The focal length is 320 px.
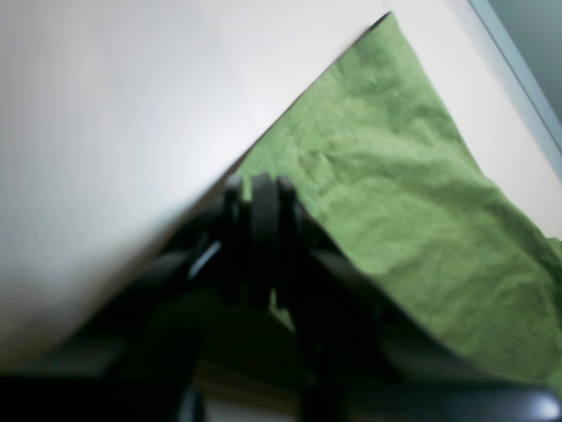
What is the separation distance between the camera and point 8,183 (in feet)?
0.471

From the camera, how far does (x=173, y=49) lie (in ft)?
0.686

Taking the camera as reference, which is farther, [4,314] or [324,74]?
[324,74]

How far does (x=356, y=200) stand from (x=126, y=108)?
182 millimetres

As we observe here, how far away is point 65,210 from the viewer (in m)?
0.155

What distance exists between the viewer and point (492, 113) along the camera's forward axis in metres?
0.455

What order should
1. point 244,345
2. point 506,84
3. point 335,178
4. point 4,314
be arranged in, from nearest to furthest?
point 4,314 < point 244,345 < point 335,178 < point 506,84

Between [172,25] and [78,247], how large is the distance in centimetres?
16.0

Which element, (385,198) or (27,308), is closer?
(27,308)

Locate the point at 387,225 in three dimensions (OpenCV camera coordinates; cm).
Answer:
(9.0, 1.3, 28.1)

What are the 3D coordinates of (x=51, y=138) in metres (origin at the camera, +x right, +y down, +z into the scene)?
(-0.121, -0.038, 0.158)

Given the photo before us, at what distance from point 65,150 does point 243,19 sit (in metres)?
0.170

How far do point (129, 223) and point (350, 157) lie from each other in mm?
178

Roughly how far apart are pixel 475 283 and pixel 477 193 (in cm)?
9.4

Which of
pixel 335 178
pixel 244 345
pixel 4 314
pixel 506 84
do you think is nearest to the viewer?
pixel 4 314

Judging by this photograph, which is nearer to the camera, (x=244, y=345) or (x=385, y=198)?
(x=244, y=345)

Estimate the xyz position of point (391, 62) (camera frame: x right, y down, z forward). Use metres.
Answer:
(0.104, -0.141, 0.314)

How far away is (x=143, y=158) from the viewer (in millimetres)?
183

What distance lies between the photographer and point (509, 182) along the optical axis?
0.444 meters

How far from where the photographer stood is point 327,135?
0.862 feet

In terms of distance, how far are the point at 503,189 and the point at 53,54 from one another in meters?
0.489

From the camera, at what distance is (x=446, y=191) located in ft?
1.085

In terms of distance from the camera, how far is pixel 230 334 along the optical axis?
0.181 m
